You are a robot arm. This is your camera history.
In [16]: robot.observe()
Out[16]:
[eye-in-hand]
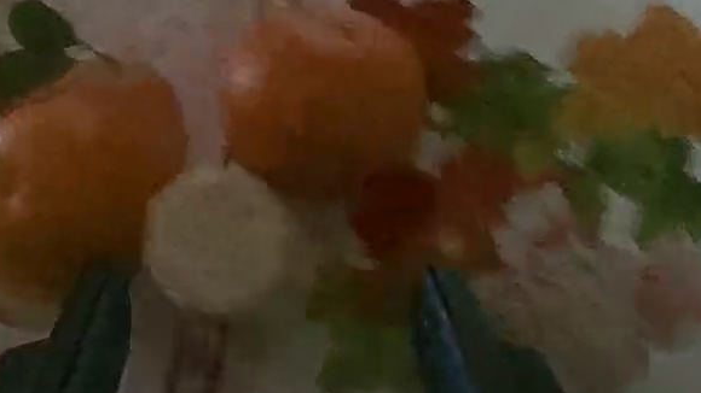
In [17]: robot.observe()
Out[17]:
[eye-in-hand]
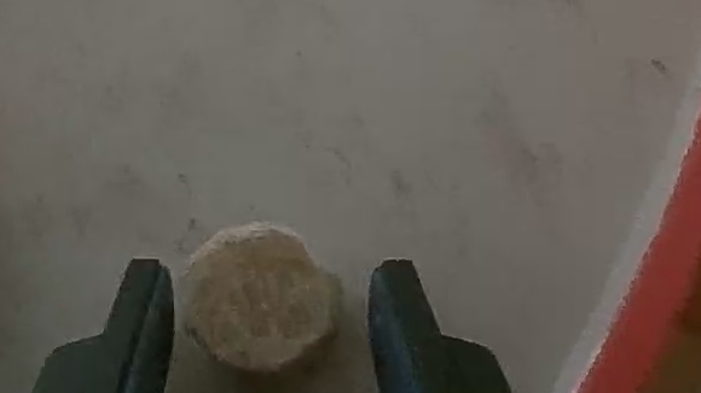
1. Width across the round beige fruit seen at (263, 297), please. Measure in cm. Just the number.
2.2
